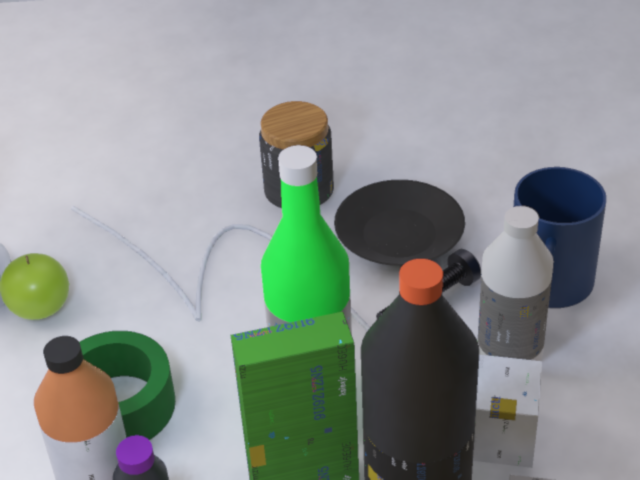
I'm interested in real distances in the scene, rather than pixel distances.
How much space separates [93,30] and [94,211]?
385 mm

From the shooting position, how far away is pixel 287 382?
1.00 m

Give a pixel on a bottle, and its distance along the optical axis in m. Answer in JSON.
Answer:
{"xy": [77, 414], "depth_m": 1.010}

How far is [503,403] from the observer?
1.09 meters

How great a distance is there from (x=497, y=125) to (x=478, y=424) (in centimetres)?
51.1

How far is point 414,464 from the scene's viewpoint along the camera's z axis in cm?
94.3

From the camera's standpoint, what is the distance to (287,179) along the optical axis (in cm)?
98.8

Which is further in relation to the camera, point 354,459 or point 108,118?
point 108,118

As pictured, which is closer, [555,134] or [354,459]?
[354,459]

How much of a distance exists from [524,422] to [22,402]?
483mm

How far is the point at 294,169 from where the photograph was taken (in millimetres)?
978

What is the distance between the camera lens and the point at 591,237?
1.22 m

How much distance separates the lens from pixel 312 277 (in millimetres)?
1033

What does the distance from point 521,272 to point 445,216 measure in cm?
25.1

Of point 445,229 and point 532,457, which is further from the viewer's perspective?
point 445,229

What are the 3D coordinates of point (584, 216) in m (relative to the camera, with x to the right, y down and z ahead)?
(0.272, -0.024, 1.281)

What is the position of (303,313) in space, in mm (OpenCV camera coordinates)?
(-14, 62, 1053)

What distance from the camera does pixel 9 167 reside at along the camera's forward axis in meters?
1.48
